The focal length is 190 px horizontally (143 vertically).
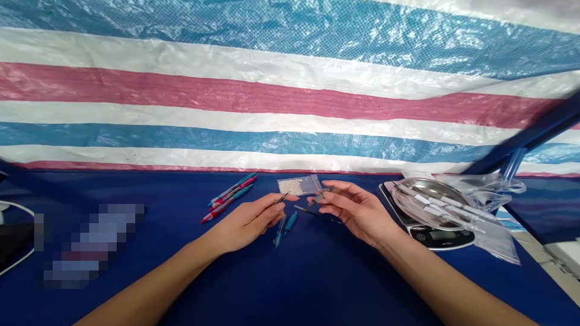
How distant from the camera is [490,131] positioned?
1.167 feet

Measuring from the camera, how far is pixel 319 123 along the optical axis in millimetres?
406

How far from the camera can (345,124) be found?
1.318 feet

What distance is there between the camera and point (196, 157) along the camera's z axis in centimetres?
48.8

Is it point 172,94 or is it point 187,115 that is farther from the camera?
point 187,115

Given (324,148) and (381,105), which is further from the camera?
(324,148)

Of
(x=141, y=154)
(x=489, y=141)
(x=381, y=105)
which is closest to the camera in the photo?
(x=381, y=105)

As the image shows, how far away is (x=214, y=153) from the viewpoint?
48.7cm

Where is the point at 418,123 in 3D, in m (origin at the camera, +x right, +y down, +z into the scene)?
(0.271, -0.109, 0.381)

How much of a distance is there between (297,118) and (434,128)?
0.289 metres

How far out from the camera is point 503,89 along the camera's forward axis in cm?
30.3

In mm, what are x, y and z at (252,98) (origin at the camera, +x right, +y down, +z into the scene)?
(-65, -151, 352)

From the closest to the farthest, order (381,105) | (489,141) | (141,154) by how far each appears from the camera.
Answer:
1. (381,105)
2. (489,141)
3. (141,154)

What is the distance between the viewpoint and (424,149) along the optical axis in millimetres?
413

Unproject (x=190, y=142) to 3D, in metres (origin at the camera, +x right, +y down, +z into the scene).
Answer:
(-0.228, -0.062, 0.461)

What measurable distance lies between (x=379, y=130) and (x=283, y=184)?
0.272 metres

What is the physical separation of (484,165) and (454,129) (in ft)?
0.601

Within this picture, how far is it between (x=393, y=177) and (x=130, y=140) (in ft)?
2.136

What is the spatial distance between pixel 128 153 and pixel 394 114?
0.604m

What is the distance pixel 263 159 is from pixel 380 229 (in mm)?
328

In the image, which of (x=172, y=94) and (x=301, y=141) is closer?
(x=172, y=94)

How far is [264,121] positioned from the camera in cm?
39.6

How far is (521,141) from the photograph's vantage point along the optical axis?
1.182 feet
